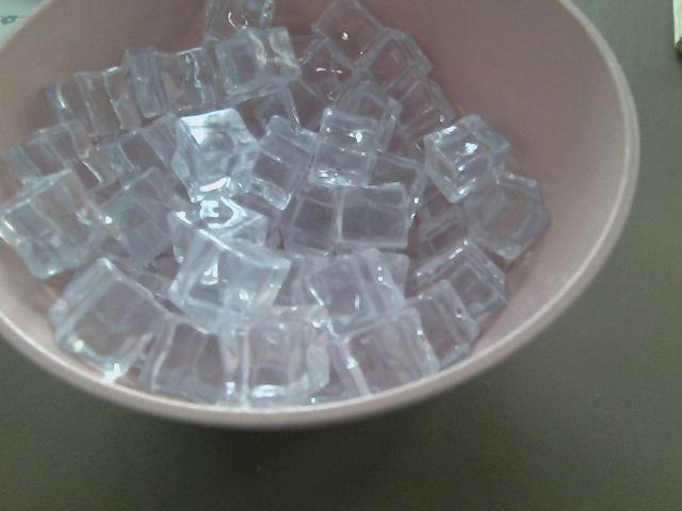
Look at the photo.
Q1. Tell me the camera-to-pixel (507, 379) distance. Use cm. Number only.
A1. 20.7

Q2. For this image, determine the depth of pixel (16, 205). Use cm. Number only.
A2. 15.7

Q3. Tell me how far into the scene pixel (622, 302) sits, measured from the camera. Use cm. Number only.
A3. 22.2

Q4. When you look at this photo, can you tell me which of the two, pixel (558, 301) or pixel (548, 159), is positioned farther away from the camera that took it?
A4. pixel (548, 159)

